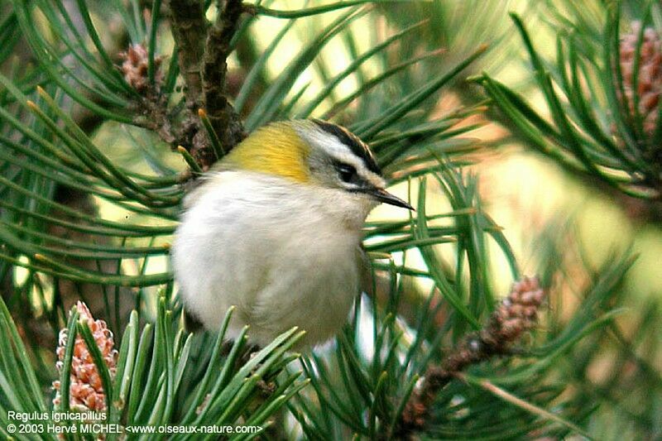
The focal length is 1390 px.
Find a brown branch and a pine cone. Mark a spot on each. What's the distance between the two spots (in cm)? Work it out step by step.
Brown branch: at (476, 350), depth ~ 29.4 cm
Pine cone: at (86, 366), depth ~ 29.2 cm
Gap across the image ~ 8.2 cm
Depth gap = 29.4 - 29.2 = 0.2 cm
Total distance = sqrt(gap across the image**2 + depth gap**2) = sqrt(8.2**2 + 0.2**2) = 8.2 cm
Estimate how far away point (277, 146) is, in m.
0.39
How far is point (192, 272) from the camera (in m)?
0.36
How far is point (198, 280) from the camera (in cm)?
36.4
